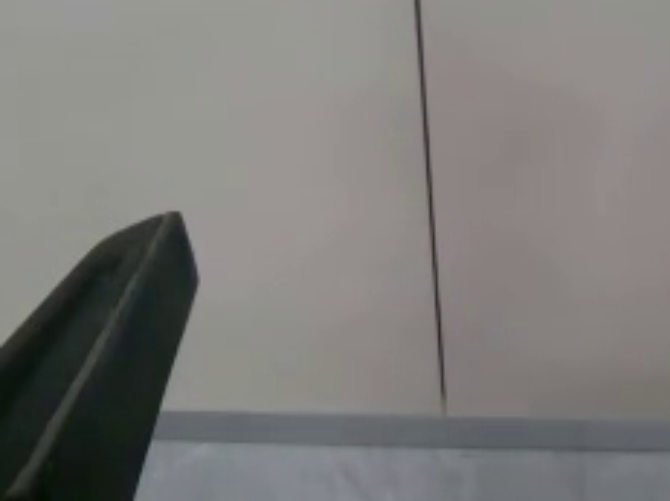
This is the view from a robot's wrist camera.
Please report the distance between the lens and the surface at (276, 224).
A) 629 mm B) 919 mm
A
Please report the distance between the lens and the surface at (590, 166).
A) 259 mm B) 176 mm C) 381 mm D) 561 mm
D
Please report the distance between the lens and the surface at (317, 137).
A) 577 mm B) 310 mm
A
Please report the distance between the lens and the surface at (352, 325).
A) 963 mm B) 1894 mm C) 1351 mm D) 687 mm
D
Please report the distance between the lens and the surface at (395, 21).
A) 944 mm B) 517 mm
B
